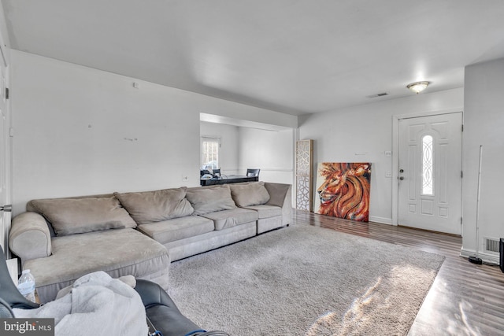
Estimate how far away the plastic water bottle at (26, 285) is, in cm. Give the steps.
Opposite edges: (28, 269), (29, 300)
Physical size ~ 18.6 cm
Size in pixels = sqrt((29 - 28)**2 + (300 - 269)**2) = 31 px
Focal length ~ 240 px
Distance from the camera = focal length * physical size / size in pixels = 240 * 18.6 / 31 = 144.0 cm
